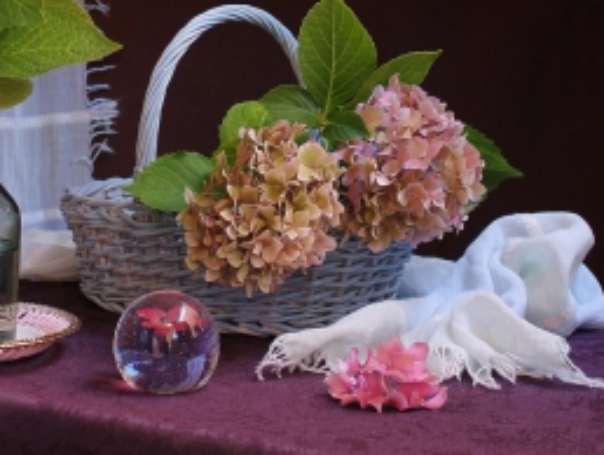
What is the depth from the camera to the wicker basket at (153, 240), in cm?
210.7
